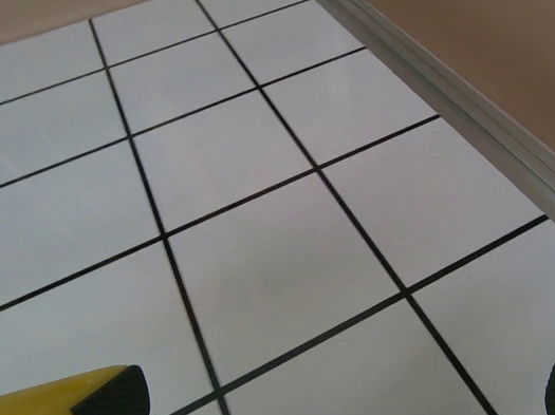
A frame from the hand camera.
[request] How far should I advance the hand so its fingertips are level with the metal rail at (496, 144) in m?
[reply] 0.20
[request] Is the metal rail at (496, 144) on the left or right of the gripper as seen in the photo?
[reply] right
